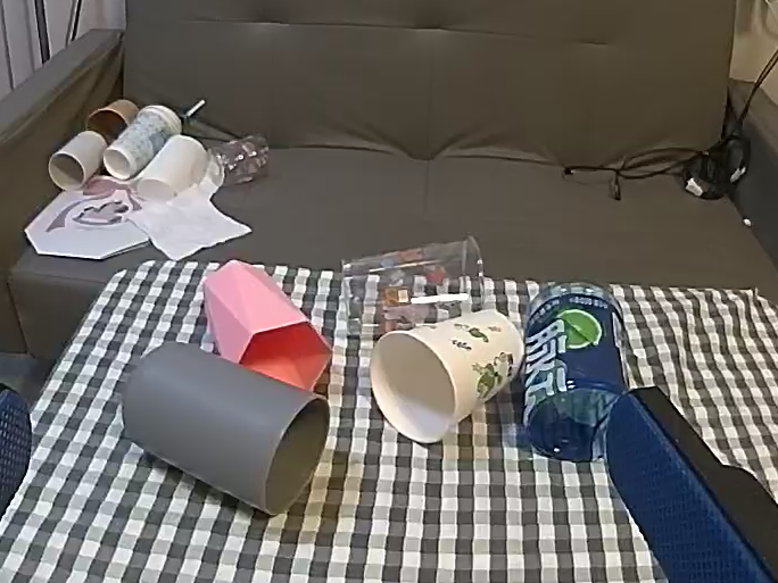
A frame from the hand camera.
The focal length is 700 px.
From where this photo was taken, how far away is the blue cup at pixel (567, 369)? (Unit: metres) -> 0.384 metres
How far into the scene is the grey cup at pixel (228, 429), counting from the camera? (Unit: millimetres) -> 345 millimetres
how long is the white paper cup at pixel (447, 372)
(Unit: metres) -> 0.097 metres
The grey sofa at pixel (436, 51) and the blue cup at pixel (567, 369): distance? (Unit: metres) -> 0.925 metres
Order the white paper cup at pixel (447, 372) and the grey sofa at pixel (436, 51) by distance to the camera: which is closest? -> the white paper cup
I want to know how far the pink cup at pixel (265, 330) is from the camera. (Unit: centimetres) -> 41.9 centimetres
